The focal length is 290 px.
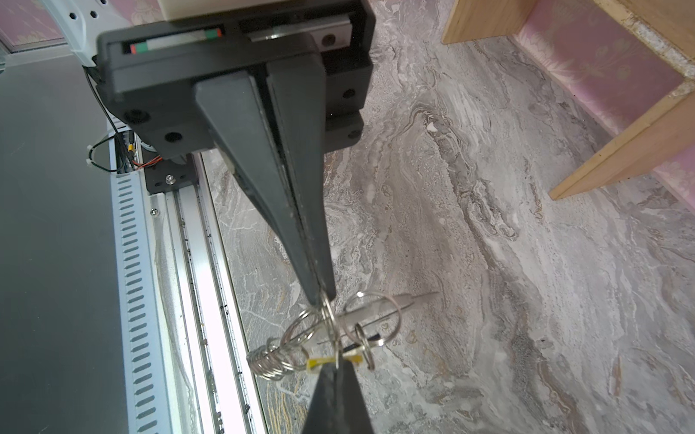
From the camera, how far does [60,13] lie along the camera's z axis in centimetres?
27.3

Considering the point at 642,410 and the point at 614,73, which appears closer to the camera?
the point at 642,410

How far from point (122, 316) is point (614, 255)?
673mm

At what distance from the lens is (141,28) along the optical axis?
96 millimetres

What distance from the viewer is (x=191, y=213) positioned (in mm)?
409

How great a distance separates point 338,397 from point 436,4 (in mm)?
855

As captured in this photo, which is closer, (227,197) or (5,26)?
(227,197)

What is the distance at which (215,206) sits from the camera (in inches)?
16.38

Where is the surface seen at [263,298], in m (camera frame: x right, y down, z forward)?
(-0.107, 0.097, 0.365)

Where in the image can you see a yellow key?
[313, 364]

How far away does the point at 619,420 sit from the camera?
34.6 centimetres

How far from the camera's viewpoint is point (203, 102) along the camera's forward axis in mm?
92

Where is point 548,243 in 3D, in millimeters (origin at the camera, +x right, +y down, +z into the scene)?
(296, 36, 441)

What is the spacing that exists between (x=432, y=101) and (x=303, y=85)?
517mm

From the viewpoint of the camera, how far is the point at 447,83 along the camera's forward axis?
58.4cm

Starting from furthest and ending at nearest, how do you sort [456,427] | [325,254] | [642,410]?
[642,410] → [456,427] → [325,254]

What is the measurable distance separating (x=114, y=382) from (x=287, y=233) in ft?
1.170

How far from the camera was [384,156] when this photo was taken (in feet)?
1.594
